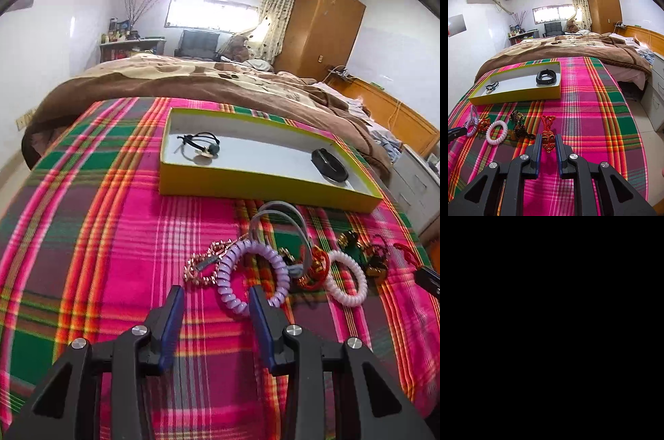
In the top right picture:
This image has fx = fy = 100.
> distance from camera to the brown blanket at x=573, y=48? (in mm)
The camera is 762 mm from the brown blanket at x=573, y=48.
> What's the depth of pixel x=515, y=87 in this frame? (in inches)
Approximately 11.0 in.
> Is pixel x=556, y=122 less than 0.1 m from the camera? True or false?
false
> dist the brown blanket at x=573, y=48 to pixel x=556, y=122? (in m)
Around 0.806 m.
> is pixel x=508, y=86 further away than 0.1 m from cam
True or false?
true
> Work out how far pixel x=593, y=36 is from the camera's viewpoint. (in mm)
I'd say 1082 mm.
